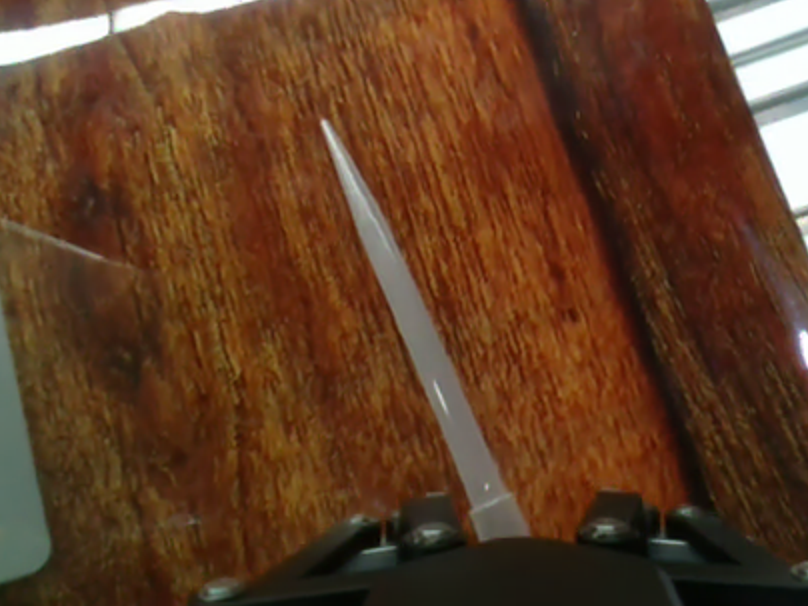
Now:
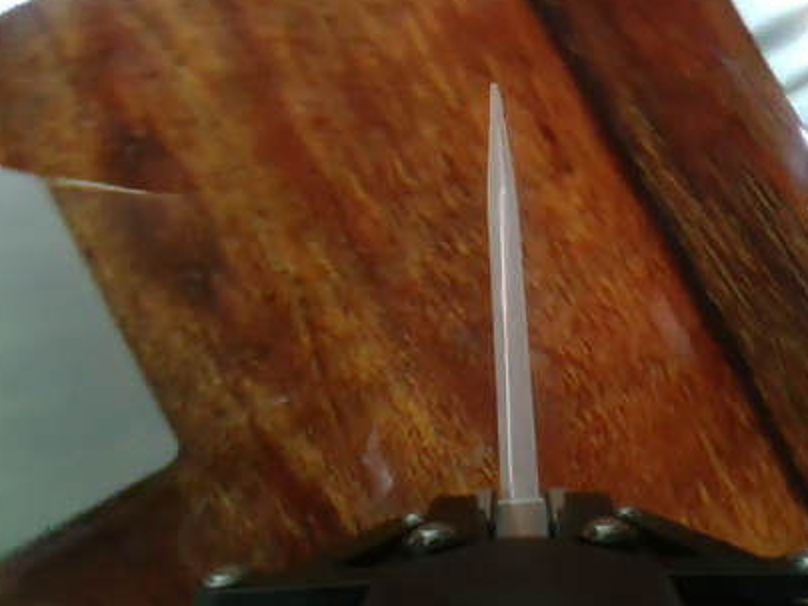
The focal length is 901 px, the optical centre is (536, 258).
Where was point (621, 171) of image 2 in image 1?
[629, 329]
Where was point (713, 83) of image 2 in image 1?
[745, 253]
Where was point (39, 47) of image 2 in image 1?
[20, 75]
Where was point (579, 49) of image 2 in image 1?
[606, 189]
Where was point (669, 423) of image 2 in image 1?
out of view
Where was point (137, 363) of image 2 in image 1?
[29, 445]
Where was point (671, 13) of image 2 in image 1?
[710, 171]
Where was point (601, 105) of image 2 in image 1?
[619, 253]
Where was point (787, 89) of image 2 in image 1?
out of view
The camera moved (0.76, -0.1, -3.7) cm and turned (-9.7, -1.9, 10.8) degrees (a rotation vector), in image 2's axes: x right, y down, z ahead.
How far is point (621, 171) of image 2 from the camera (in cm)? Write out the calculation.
In image 1: (629, 329)
Lens distortion: small
Without the rotation = (629, 329) rotated by (9.7, 1.9, -10.8) degrees = (657, 155)
Disparity in x = 657 - 621 = 36 px
Pixels from centre = 657 - 536 = 121 px
Depth = (focal length * move right - pixels from centre * move ahead) / disparity = (901 * 0.76 - 121 * (-3.7)) / 36 = (684.76 - (-447.7)) / 36 = 1132.46 / 36 = 31.5 cm
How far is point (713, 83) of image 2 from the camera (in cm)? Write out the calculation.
In image 1: (745, 253)
Lens distortion: small
Without the rotation = (745, 253) rotated by (9.7, 1.9, -10.8) degrees = (762, 56)
Disparity in x = 762 - 713 = 49 px
Pixels from centre = 762 - 536 = 226 px
Depth = (focal length * move right - pixels from centre * move ahead) / disparity = (901 * 0.76 - 226 * (-3.7)) / 49 = (684.76 - (-836.2)) / 49 = 1520.96 / 49 = 31.0 cm
